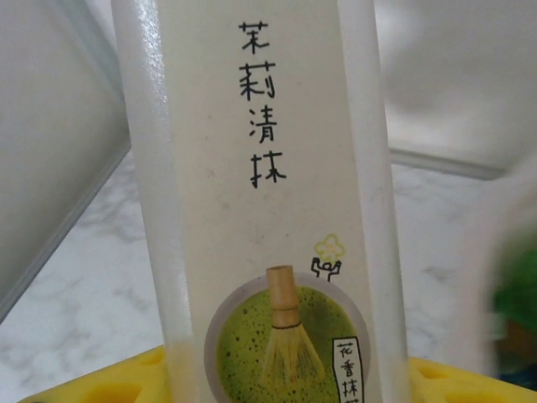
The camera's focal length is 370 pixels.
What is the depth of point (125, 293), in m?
0.526
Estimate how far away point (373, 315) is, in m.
0.076
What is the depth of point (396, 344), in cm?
7.8
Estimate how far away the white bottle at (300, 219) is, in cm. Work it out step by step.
Physical size ≈ 5.1 cm
Endpoints: (147, 235), (392, 210)
Size in pixels = sqrt((392 - 147)^2 + (235 - 210)^2) = 246 px
Distance = focal length * physical size / size in pixels = 370 * 5.1 / 246 = 7.7 cm
